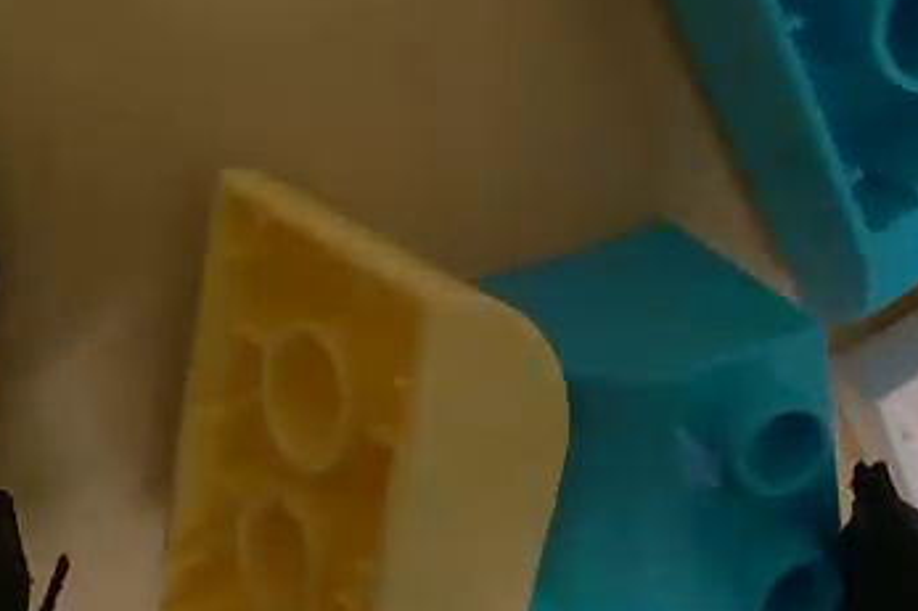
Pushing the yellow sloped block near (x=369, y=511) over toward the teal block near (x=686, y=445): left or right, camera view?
right
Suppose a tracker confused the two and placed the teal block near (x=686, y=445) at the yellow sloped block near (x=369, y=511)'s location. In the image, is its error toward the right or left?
left
